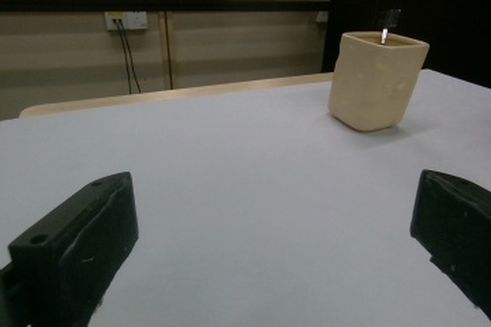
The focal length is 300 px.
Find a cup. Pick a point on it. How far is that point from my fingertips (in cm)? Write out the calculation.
Where the fingertips would meet: at (269, 183), depth ≈ 11.4 cm
Cup: at (377, 68), depth ≈ 33.4 cm
Forward = object depth − fingertip depth = 33.4 − 11.4 = 22.0 cm
Right of the fingertips ≈ 14.1 cm
Down from the fingertips ≈ -11.5 cm
Straight-line distance = √(forward² + right² + down²) = √(22.0² + 14.1² + (-11.5)²) = 28.5 cm
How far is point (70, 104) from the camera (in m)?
0.464
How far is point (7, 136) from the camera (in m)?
0.337
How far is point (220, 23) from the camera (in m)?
1.511
